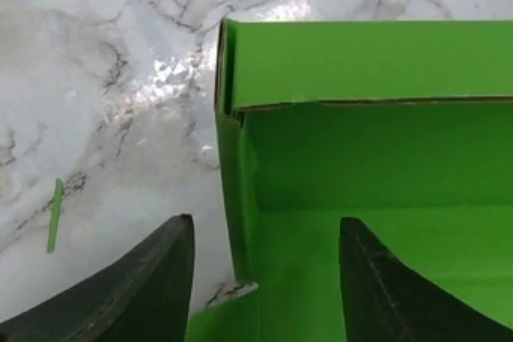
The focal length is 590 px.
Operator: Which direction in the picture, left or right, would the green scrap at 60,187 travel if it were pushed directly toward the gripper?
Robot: right
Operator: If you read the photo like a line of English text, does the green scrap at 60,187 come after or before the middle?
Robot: before
